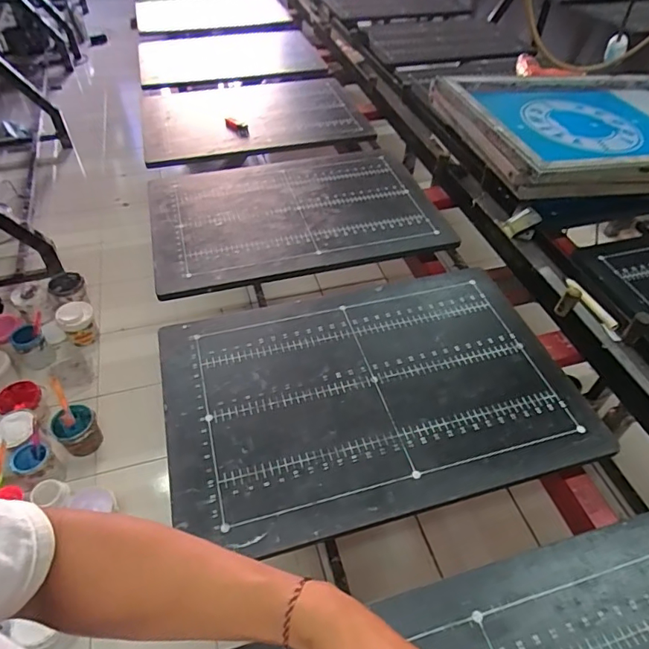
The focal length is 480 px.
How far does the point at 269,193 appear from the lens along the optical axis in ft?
3.445

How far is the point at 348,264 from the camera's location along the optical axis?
3.003 feet

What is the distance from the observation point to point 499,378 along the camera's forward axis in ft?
2.369

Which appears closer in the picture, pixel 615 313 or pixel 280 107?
pixel 615 313

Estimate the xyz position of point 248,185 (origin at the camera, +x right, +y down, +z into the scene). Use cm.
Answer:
(-16.9, -31.0, 107.4)

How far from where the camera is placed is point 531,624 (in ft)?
1.687

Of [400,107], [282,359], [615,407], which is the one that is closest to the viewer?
[282,359]

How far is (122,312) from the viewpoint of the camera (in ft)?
6.420

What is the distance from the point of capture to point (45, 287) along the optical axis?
1.869 metres

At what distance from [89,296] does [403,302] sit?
161.5 centimetres

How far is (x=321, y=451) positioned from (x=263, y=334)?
0.768 feet

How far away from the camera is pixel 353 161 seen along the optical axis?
1114 mm

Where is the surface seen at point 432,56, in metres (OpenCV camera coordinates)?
(0.344, -0.857, 1.541)

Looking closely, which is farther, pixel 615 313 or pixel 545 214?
pixel 545 214

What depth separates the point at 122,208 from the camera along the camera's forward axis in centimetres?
242.6

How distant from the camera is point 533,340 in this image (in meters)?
0.780

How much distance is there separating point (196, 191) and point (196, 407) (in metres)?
0.580

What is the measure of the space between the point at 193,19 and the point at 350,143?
1.339 metres

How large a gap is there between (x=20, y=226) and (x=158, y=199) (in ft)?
3.704

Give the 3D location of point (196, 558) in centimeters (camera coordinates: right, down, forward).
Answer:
(-9.3, 17.0, 35.0)

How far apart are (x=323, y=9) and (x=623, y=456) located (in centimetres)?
172.7

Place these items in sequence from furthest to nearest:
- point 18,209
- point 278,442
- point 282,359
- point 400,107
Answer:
point 18,209, point 400,107, point 282,359, point 278,442

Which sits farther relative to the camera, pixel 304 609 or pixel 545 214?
pixel 545 214
